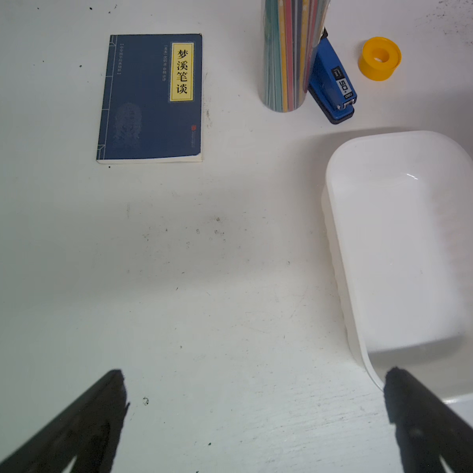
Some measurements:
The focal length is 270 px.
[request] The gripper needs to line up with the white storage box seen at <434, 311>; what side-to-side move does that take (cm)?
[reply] 19.6 centimetres right to line up with the white storage box seen at <434, 311>.
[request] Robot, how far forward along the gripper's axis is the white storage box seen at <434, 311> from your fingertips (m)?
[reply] 0.170 metres.
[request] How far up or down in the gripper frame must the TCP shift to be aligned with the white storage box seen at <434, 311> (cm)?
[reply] For the arm to point straight at the white storage box seen at <434, 311>, its up/down shift in the end effector's frame is 12.3 centimetres down.
